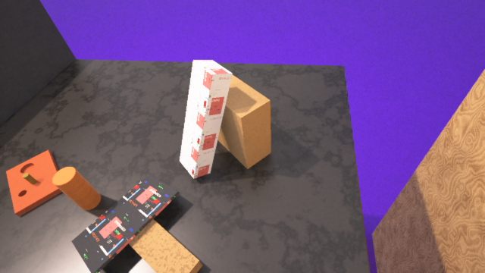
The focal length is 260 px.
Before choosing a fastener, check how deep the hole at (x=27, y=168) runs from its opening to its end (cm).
roughly 0.6 cm
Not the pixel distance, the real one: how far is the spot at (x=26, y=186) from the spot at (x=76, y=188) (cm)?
roughly 14.2 cm
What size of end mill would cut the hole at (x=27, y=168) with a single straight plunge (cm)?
roughly 2.2 cm
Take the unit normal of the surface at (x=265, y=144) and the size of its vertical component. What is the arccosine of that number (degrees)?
roughly 90 deg
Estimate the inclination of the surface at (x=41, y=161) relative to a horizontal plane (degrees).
roughly 0 deg
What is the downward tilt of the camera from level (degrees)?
roughly 47 deg
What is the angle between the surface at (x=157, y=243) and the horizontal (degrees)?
roughly 0 deg
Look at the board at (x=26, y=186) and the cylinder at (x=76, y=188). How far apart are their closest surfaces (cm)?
roughly 4.3 cm
